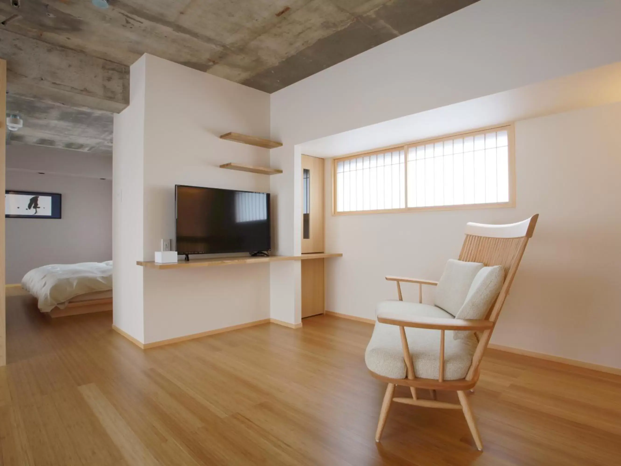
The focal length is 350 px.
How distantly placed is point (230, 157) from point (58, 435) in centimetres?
290

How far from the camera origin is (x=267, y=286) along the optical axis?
427cm

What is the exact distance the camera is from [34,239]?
713 cm

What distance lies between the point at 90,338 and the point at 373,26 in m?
4.00

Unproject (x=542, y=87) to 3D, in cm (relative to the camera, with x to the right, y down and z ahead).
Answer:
(159, -100, 238)

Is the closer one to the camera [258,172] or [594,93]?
[594,93]

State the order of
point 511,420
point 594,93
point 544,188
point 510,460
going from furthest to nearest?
point 544,188 > point 594,93 > point 511,420 > point 510,460

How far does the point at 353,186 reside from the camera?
14.9ft

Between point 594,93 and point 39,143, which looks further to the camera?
point 39,143

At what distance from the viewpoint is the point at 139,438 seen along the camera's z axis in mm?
1777

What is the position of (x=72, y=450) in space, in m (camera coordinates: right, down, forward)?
(-1.16, 1.06, 1.68)

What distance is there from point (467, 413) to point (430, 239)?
2191 millimetres

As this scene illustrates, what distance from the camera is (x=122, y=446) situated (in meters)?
1.71

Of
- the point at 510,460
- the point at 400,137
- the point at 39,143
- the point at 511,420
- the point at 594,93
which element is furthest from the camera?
the point at 39,143

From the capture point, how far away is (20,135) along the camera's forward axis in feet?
19.5

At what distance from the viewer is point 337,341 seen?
3445 millimetres

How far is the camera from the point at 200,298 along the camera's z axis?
143 inches

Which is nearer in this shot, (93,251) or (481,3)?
(481,3)

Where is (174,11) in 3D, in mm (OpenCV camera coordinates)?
(-1075, -1751, 2727)

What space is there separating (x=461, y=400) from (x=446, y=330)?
366mm

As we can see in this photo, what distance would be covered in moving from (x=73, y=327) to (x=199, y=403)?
9.05 ft

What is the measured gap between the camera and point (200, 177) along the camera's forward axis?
3648 millimetres

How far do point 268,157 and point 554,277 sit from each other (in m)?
3.24
